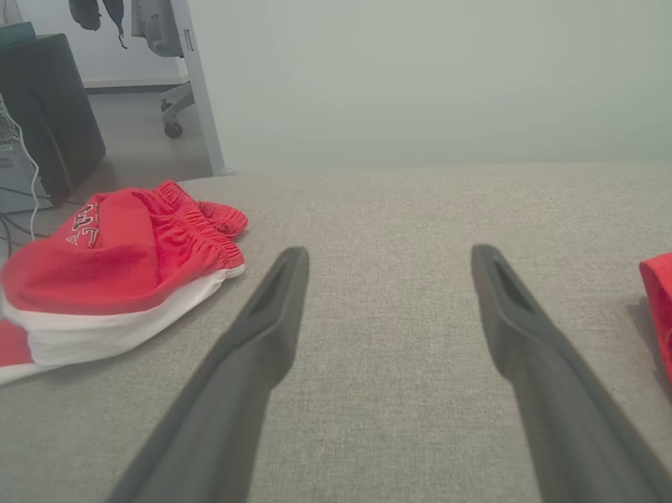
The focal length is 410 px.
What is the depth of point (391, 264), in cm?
31.5
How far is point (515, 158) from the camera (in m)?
0.83
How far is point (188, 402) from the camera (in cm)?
6.3
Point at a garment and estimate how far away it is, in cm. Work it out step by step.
Location: (134, 261)
Edge pixels: (41, 240), (122, 351)
Size in pixels = √((122 - 41)² + (351 - 240)²) = 137 px
Physical size ≈ 8.1 cm
Distance = focal length · physical size / size in pixels = 410 · 8.1 / 137 = 24.2 cm
